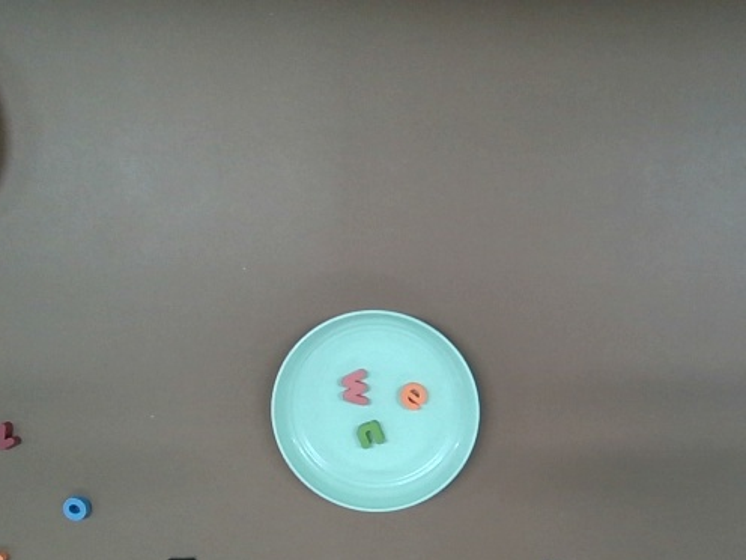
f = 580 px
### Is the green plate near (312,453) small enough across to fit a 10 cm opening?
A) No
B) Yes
A)

